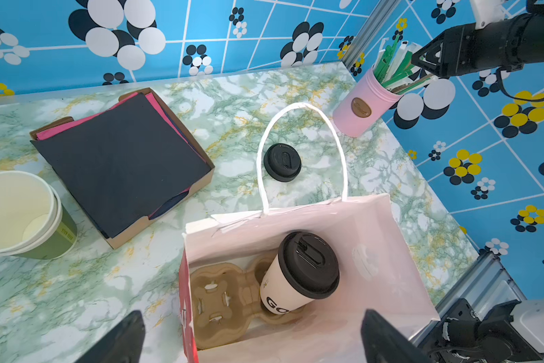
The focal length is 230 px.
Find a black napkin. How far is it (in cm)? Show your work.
Pixel: (122, 163)
Endpoints: (71, 194), (165, 122)
Size in the image = sqrt((165 - 71)**2 + (194 - 122)**2) = 118 px
Real size ~ 17.9 cm
Distance from the camera = focal length * real size / size in the image = 230 * 17.9 / 118 = 34.9 cm
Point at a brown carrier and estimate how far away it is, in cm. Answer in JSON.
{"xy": [218, 308], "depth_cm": 33.5}
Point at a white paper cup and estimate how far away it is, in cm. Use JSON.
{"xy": [292, 284], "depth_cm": 25.9}
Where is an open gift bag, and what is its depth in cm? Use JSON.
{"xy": [381, 248], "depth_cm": 27.4}
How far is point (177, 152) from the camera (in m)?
0.398
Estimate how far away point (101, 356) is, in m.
0.071
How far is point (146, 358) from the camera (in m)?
0.308
